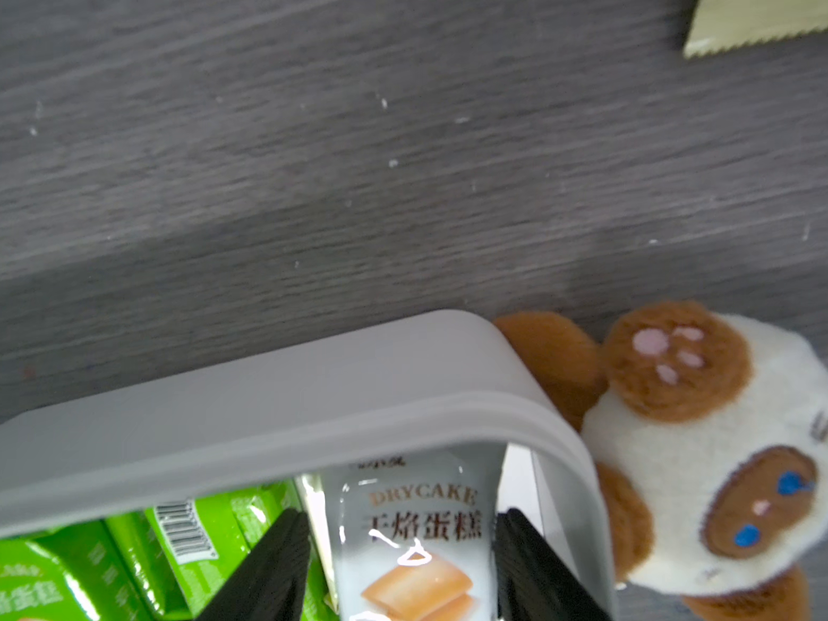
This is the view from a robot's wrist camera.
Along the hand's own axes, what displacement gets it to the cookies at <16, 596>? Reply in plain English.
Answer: Estimate: 11.3 centimetres to the left, 2.3 centimetres down and 0.6 centimetres back.
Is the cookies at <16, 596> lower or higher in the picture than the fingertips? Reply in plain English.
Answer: The cookies at <16, 596> is lower in the picture.
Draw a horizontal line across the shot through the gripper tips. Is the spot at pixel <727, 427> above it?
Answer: Yes.
